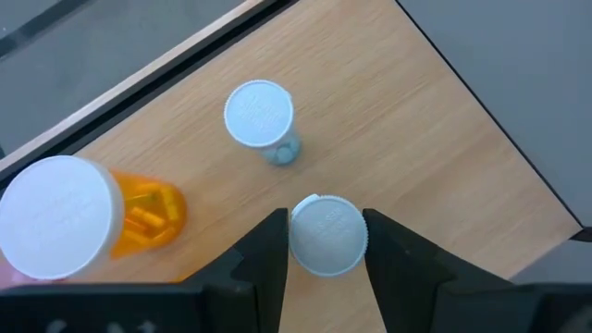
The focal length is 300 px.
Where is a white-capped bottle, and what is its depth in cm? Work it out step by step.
Position in the image: (326, 236)
Endpoints: (328, 195), (328, 277)
Size in pixels = 277 − 195 = 82 px
True size ≈ 2.6 cm
Depth = focal length × true size ÷ size in pixels = 300 × 2.6 ÷ 82 = 9.5 cm
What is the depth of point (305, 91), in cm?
17.4
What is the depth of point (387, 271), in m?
0.08
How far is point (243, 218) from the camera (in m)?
0.17
